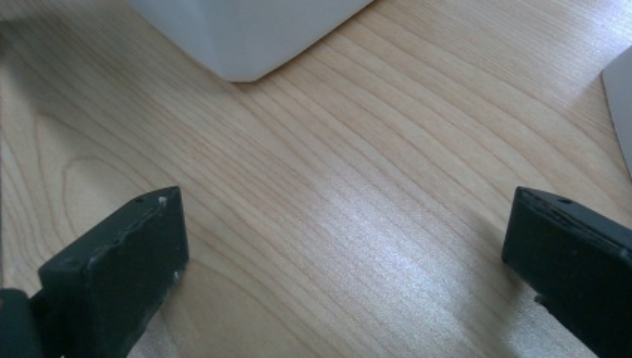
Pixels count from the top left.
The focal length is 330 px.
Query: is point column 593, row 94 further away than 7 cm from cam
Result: yes
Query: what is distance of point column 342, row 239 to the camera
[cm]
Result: 10.0 cm
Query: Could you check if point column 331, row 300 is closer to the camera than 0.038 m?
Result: no
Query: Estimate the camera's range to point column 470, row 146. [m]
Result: 0.114 m
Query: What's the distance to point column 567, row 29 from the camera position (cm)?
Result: 14.0 cm
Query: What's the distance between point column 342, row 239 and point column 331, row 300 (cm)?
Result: 1.8 cm
